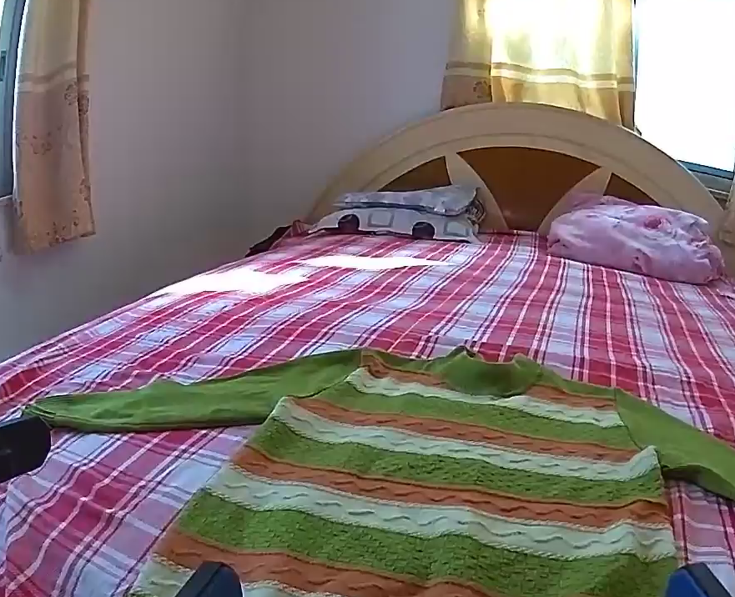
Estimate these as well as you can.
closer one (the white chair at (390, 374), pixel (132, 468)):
not in view
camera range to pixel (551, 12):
175 cm
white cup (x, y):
no white cup visible
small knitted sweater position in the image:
(439, 551)
